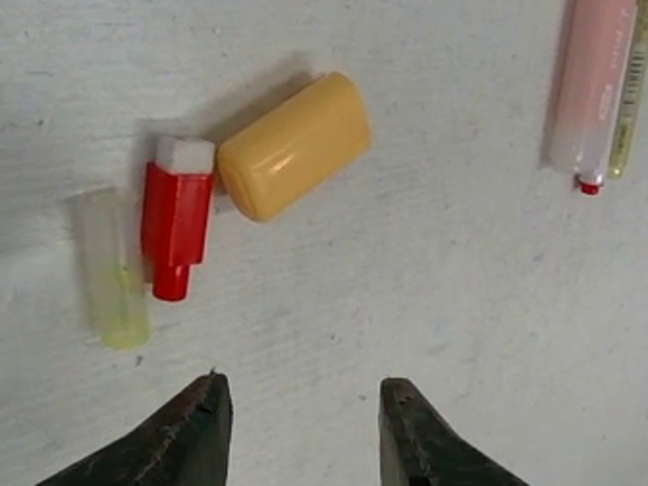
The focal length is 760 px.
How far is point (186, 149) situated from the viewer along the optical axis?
18.0 cm

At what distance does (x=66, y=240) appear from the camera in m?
0.180

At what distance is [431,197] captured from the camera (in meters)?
0.255

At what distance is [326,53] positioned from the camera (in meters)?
0.209

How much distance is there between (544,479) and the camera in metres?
0.390

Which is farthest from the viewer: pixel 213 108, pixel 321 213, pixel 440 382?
pixel 440 382

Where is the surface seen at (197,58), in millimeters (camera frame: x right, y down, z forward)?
(-30, -44, 186)

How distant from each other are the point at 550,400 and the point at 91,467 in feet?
0.998

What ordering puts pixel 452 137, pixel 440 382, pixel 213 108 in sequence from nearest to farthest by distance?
pixel 213 108 → pixel 452 137 → pixel 440 382

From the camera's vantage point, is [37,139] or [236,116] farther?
[236,116]

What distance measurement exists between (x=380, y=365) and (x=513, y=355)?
0.272ft

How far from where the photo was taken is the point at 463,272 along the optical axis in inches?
11.08

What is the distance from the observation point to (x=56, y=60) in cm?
16.6

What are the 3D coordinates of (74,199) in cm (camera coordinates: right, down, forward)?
(-5.8, -1.0, 17.8)

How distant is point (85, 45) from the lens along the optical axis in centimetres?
16.8

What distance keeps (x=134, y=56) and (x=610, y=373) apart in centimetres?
30.9

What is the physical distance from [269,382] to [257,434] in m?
0.019

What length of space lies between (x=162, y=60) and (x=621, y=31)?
0.164 meters

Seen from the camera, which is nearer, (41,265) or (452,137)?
(41,265)

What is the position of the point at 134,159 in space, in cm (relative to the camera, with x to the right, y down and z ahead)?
(-4.5, -2.0, 18.4)

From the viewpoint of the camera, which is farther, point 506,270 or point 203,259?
point 506,270

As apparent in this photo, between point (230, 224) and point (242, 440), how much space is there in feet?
0.247

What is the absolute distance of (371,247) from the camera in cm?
24.6
